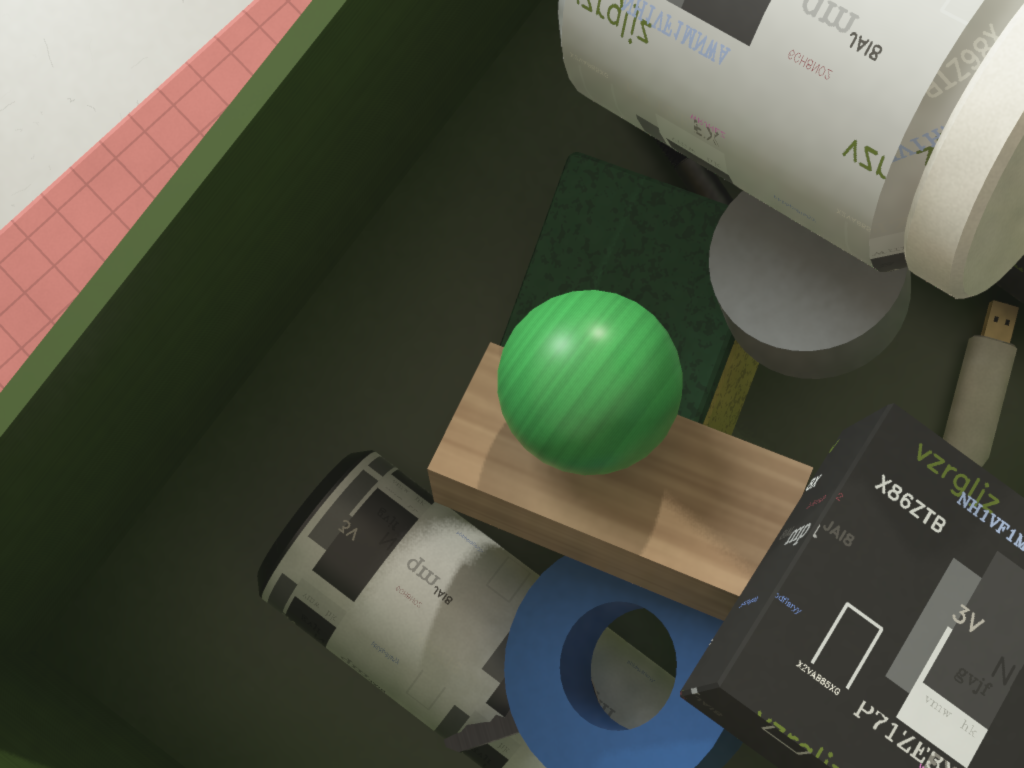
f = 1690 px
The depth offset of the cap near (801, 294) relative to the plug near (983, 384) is -0.09 m.
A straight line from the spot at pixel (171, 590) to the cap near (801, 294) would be 0.22 m long.
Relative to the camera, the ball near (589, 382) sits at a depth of 0.37 m.
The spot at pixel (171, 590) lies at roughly 0.51 m from the camera.
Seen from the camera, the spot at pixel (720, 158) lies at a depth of 0.38 m.
